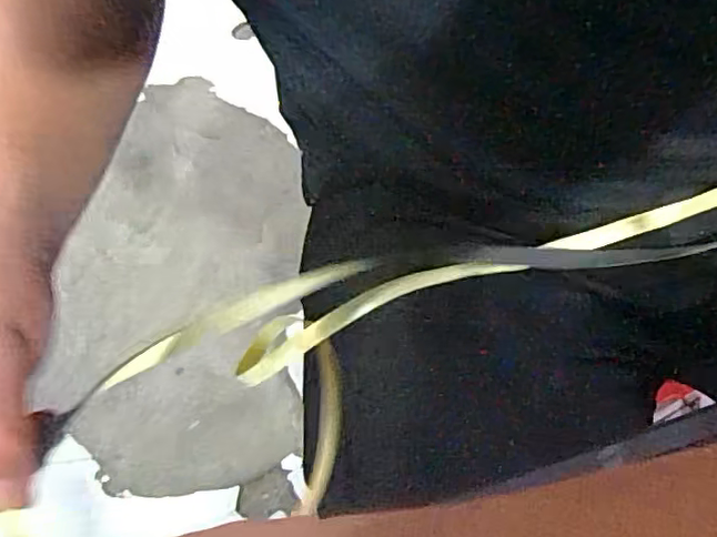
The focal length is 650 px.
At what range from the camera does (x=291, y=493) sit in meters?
0.758

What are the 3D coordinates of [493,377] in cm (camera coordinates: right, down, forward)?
(7.1, 5.8, 32.4)

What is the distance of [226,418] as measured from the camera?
827 millimetres

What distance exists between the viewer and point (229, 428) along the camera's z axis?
817 mm

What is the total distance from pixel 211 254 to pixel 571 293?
0.703 meters

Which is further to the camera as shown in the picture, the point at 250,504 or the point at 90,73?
the point at 250,504

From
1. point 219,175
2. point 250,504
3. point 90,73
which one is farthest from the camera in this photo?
point 219,175

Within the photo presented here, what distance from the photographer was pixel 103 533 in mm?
795

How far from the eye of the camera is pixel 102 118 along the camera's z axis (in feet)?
1.203

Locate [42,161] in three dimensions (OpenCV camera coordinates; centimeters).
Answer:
(-14.0, -4.5, 32.6)

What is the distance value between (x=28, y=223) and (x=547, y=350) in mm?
248

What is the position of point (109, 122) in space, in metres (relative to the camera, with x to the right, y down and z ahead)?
(-0.125, -0.072, 0.371)

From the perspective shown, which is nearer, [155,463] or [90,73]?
[90,73]

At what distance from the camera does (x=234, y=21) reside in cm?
116.5

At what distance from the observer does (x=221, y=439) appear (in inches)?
31.91

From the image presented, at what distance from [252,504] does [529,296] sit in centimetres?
55.5

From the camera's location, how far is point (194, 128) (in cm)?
105.4

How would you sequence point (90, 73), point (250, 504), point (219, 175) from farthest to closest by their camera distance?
point (219, 175)
point (250, 504)
point (90, 73)

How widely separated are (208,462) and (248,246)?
32.0 cm

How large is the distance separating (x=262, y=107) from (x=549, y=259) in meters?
0.894

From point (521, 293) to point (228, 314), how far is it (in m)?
0.634

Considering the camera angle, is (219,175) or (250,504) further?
(219,175)

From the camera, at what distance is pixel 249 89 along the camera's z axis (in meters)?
1.150
